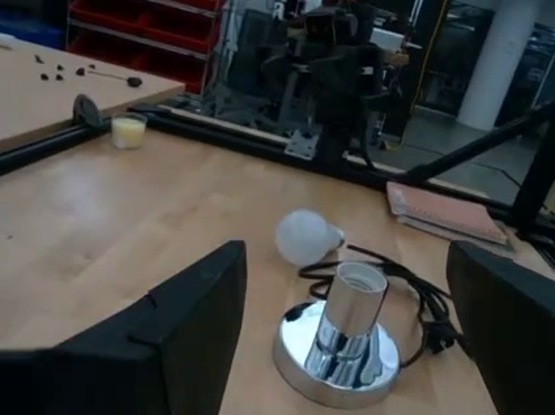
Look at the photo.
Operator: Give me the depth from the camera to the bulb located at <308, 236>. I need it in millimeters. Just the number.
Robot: 436
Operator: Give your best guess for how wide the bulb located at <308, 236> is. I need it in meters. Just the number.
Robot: 0.057
